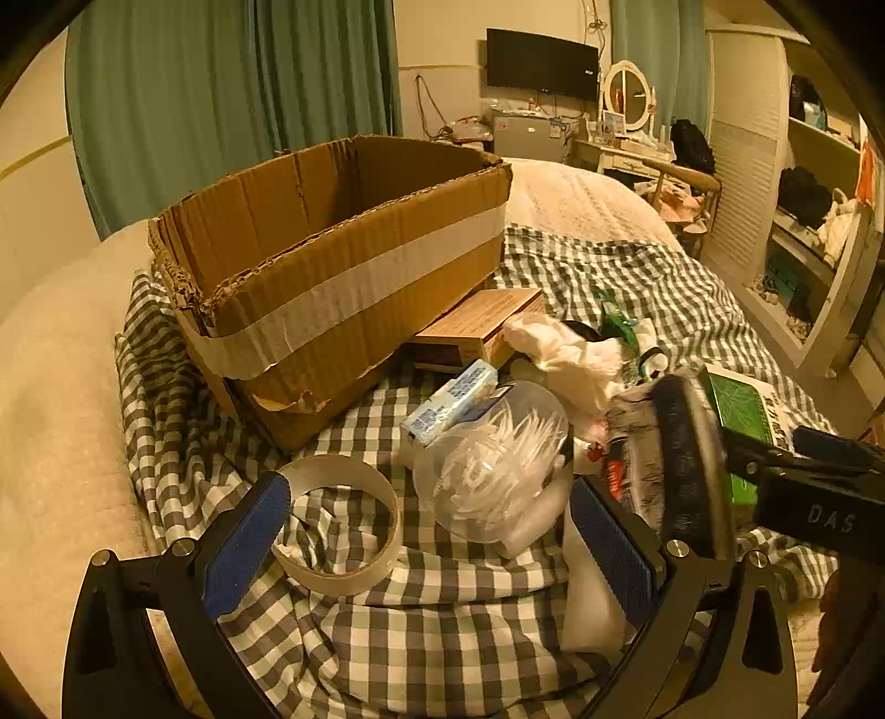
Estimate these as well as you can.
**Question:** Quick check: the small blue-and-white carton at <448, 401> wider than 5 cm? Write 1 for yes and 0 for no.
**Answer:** 0

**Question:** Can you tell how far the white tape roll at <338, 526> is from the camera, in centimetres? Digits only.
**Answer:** 19

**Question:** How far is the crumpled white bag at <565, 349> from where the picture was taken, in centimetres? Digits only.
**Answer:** 21

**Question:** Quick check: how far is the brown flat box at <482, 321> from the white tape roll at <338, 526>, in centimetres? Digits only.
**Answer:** 17

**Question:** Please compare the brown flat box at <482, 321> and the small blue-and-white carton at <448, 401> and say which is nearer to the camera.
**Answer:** small blue-and-white carton

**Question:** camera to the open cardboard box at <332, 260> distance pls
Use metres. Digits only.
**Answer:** 0.16

